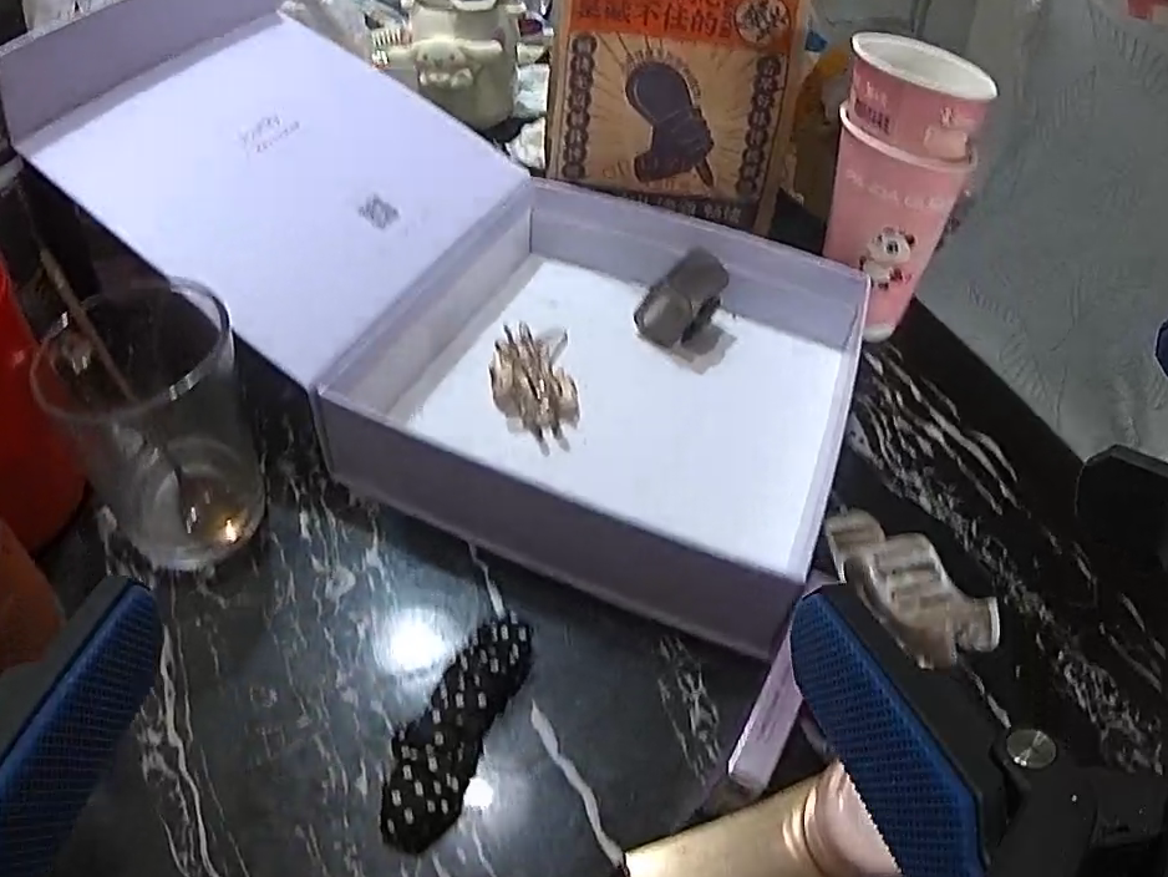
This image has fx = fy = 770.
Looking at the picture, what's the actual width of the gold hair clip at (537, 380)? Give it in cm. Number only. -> 4.2
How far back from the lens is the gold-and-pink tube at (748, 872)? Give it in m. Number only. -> 0.194
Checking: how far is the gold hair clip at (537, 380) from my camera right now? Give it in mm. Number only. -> 391
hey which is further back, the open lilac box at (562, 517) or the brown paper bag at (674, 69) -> brown paper bag
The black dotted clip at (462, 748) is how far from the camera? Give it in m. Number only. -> 0.259
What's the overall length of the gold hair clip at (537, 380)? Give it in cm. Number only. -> 6.6
